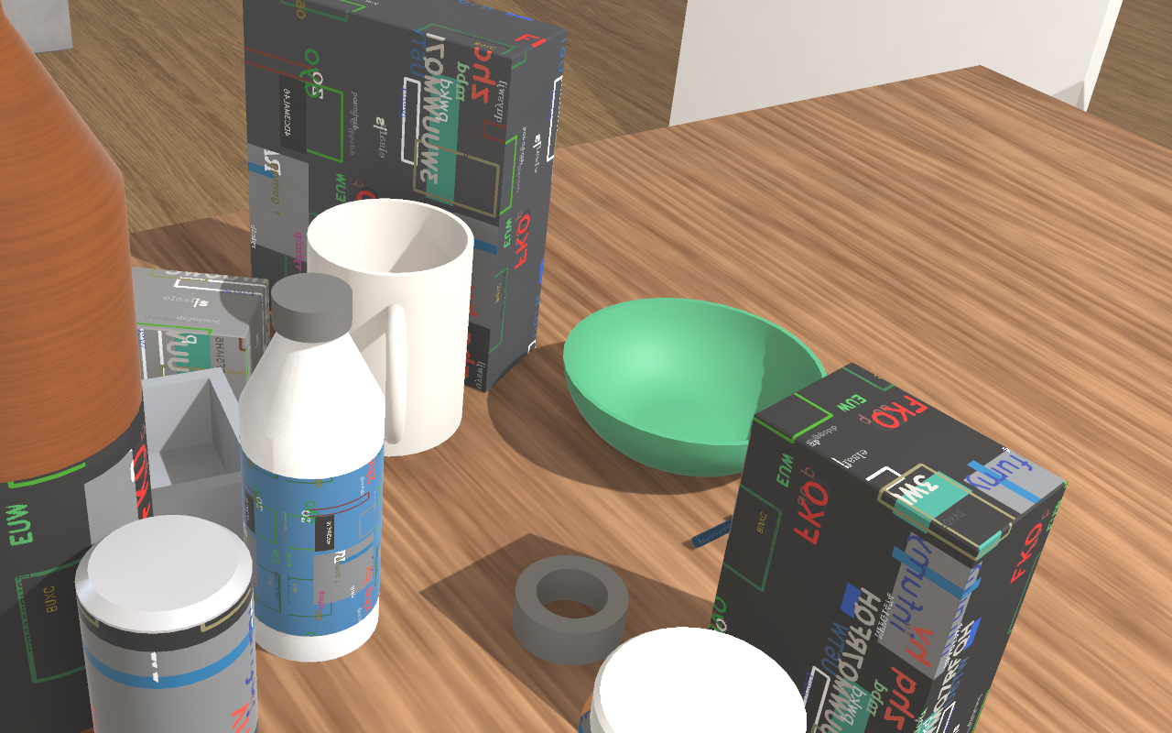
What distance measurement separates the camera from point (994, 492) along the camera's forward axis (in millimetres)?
472

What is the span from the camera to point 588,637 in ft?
1.888

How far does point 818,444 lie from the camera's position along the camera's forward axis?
48.5 centimetres

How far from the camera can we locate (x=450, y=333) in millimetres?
673

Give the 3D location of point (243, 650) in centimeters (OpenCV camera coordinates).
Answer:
(-10.9, 9.0, 42.6)

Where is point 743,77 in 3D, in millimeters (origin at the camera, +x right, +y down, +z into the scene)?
(300, -552, 2565)

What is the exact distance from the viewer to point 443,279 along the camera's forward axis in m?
0.650

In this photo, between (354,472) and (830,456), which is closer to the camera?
(830,456)

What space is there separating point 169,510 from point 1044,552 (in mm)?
428

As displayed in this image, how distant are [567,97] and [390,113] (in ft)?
8.226

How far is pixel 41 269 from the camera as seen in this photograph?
0.380 m

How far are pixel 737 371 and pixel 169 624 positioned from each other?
16.95 inches

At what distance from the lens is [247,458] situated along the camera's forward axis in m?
0.523

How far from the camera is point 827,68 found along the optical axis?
2385mm

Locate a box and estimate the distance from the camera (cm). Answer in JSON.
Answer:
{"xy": [881, 554], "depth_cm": 47.6}

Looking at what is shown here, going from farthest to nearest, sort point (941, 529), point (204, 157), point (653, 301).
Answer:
point (204, 157) → point (653, 301) → point (941, 529)

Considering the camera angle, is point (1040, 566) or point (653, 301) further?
point (653, 301)

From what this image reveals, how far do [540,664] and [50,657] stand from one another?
20.9 centimetres
